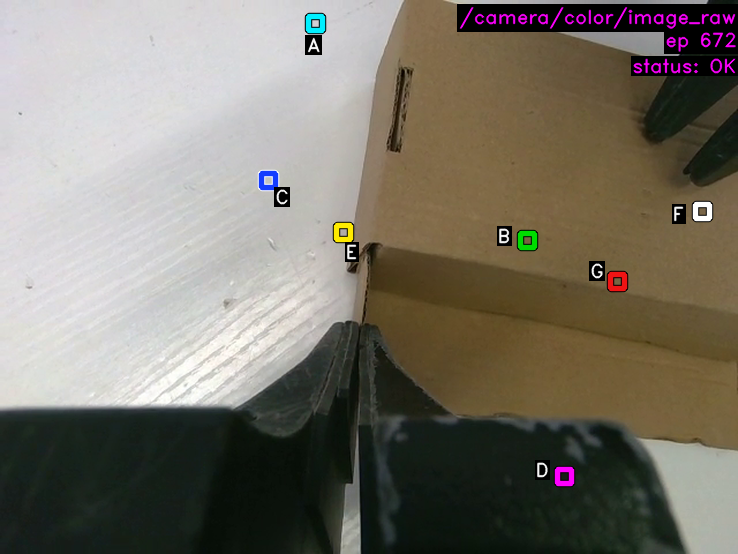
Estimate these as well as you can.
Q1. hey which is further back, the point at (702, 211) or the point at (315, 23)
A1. the point at (315, 23)

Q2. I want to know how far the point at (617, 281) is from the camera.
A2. ~14.2 cm

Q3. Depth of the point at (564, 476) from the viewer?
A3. ~3.0 cm

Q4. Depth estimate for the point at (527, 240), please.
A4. ~14.0 cm

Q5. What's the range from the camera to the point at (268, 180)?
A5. ~18.3 cm

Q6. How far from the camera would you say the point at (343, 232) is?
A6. ~18.4 cm

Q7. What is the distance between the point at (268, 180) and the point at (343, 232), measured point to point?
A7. ~3.7 cm

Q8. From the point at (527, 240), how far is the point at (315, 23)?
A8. ~13.9 cm

